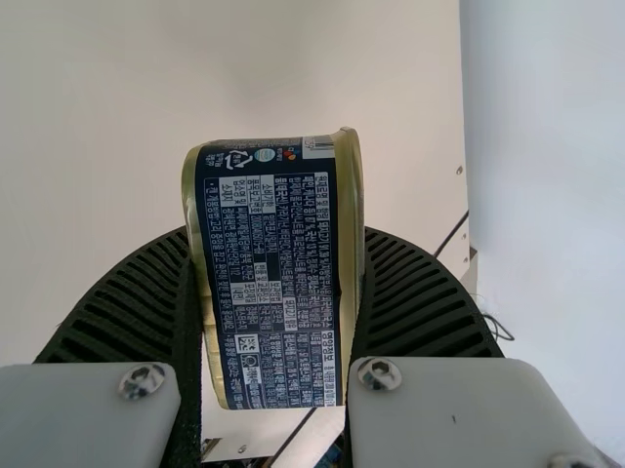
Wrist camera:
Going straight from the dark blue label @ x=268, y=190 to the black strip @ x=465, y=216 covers thirty inches.
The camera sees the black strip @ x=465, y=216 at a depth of thirty-one inches.
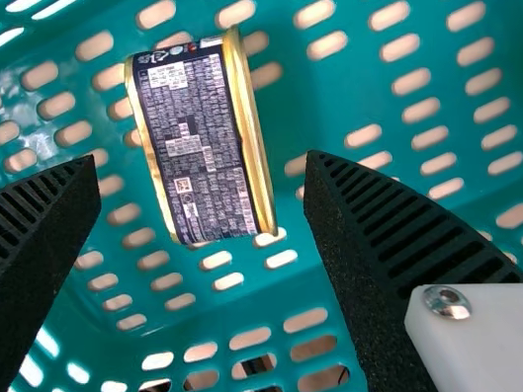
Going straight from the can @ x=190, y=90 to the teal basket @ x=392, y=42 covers five inches.
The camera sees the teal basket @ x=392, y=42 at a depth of eight inches.
